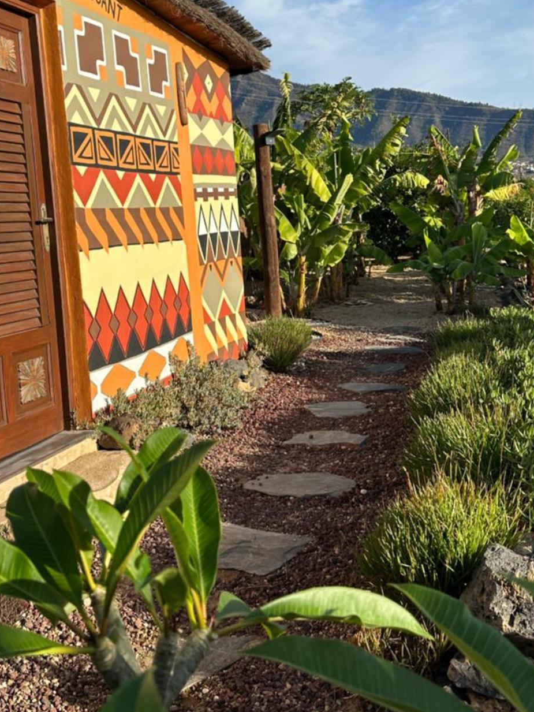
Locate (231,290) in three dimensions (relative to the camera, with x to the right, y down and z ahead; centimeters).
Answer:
(-41, -76, 846)

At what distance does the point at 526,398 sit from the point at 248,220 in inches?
325

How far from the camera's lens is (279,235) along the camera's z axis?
11.2 meters

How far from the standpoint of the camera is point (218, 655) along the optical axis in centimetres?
321

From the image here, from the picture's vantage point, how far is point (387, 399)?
736 cm

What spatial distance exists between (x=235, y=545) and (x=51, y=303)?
7.22 ft

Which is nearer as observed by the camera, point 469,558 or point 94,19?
point 469,558

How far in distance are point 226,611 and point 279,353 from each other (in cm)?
695

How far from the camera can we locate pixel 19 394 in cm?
487

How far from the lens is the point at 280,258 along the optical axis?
1166 cm

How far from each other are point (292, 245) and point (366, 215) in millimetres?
8219

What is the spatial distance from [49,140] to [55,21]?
2.79ft

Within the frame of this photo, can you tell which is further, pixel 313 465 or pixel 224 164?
pixel 224 164

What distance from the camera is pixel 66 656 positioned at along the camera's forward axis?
3.36 metres

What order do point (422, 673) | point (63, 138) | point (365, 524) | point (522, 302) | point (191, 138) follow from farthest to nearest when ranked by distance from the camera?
point (522, 302) > point (191, 138) > point (63, 138) > point (365, 524) > point (422, 673)

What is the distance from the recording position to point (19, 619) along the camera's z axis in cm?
334

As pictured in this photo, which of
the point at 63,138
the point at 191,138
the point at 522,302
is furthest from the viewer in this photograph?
the point at 522,302

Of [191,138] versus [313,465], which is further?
[191,138]

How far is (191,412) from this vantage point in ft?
20.7

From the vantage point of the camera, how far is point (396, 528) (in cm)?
327

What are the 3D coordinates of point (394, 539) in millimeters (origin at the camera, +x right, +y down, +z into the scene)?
(509, 731, 3145)

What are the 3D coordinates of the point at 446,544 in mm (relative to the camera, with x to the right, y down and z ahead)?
(697, 725, 3052)

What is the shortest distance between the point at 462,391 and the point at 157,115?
3608 mm
